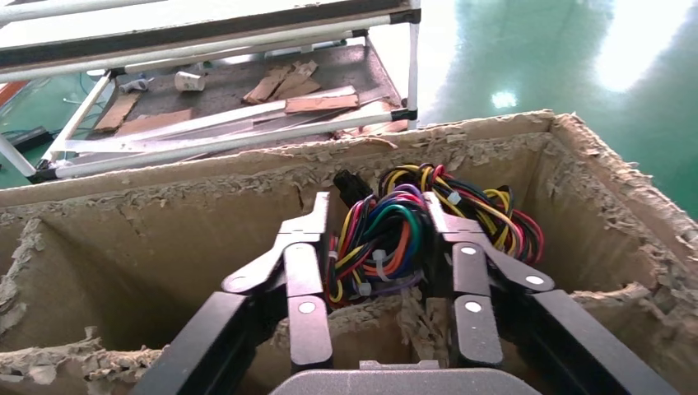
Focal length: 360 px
[request] Can you tell how far the metal rack at (247, 123) is from the camera (centimetres)? Digits only.
[reply] 115.8
[request] Please compute the straight-line distance between the point at (568, 213) and the metal rack at (247, 123). (in centimetres) Digits only.
[reply] 110.3
[request] How far is the point at (75, 253) away from the point at (573, 236) (centimetres)? Digits only.
[reply] 27.1
[request] Measure the straight-line distance from the point at (451, 184) to the point at (608, 221). (in centimetres) Digits only.
[reply] 7.1
[request] Measure how far the point at (127, 297) and the point at (102, 180) are from each other. (in centimetres) Digits only.
[reply] 9.0
[request] Would the point at (608, 221) be farther from the viewpoint than the point at (75, 253)?
[reply] no
